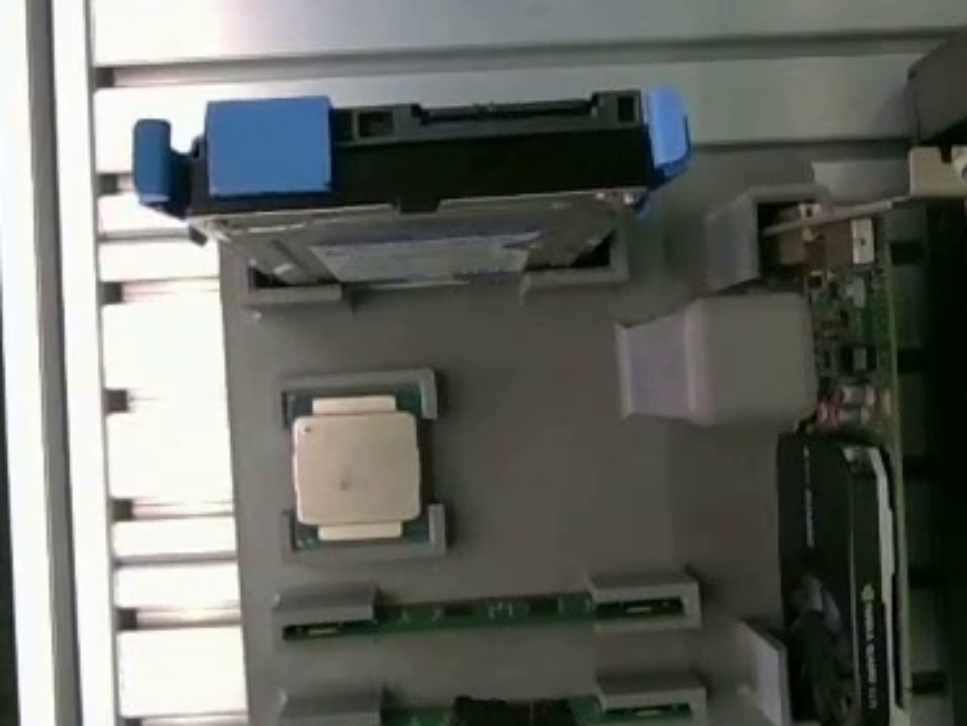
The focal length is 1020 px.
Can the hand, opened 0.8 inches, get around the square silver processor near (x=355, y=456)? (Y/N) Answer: N
